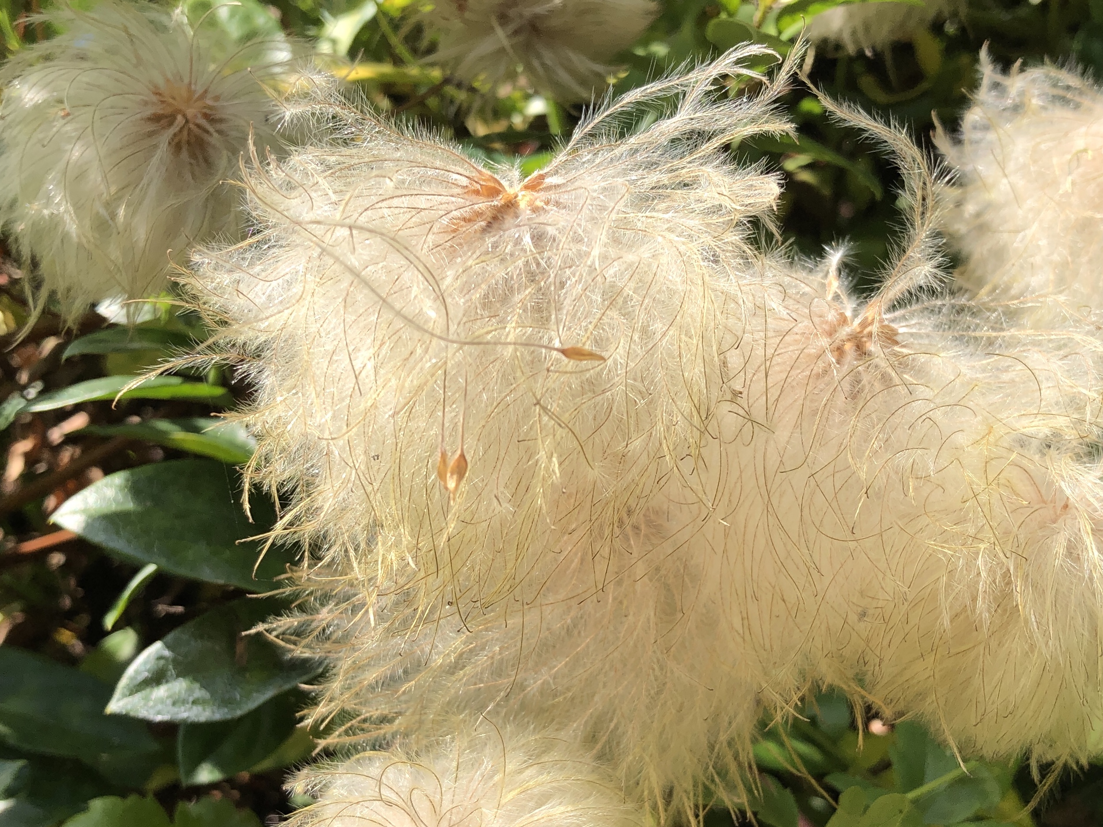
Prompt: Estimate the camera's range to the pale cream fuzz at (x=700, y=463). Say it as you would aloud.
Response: Fifteen centimetres.

